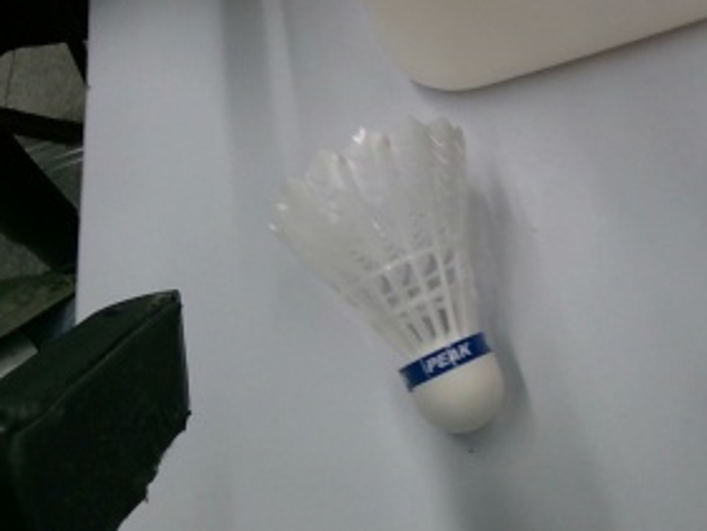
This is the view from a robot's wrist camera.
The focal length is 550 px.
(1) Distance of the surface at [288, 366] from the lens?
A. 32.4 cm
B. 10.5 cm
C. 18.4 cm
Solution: C. 18.4 cm
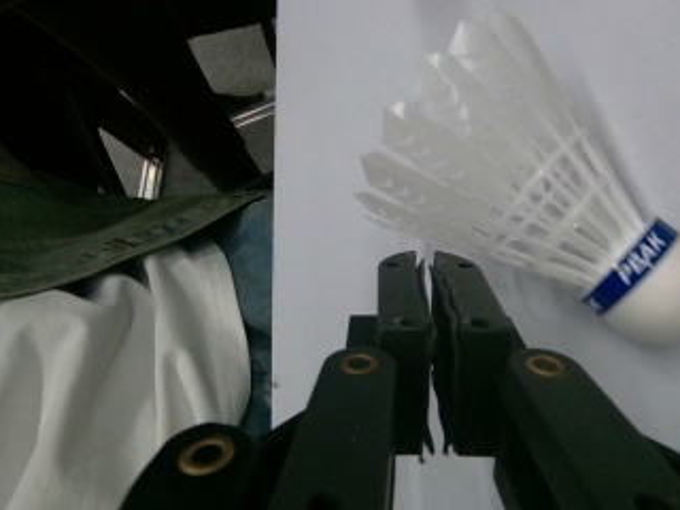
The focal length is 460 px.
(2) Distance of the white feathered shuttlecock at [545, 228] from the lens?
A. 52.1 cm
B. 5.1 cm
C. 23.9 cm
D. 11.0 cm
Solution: D. 11.0 cm
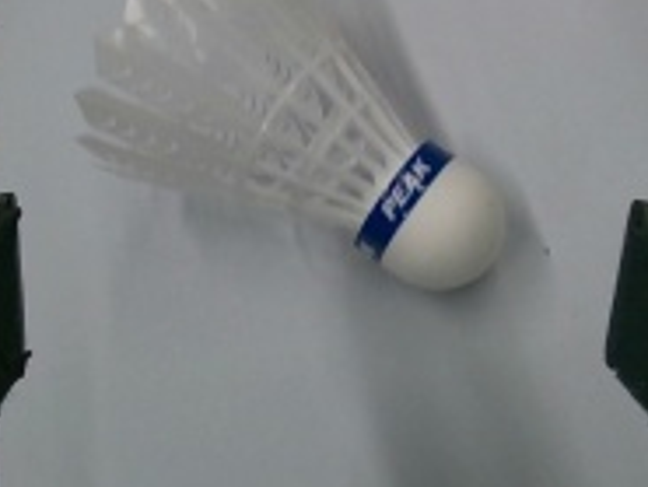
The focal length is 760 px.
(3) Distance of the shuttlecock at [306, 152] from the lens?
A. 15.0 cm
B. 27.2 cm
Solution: A. 15.0 cm
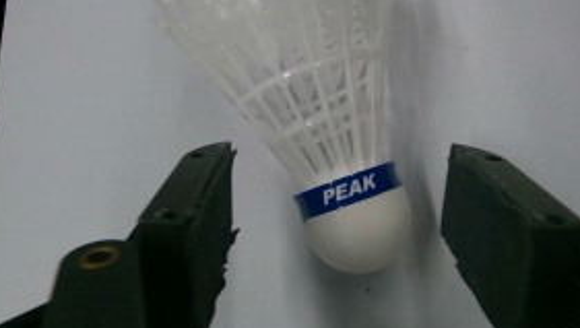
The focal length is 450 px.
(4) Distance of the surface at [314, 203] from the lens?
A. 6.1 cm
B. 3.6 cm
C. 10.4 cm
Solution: C. 10.4 cm
